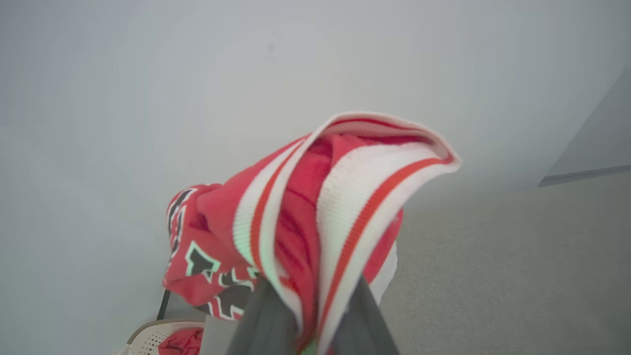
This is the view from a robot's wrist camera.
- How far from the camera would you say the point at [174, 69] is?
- 42.6 centimetres
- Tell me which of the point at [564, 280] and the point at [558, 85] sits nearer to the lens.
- the point at [564, 280]
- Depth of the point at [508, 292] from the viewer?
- 39.8 centimetres
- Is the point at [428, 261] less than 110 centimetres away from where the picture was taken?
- yes
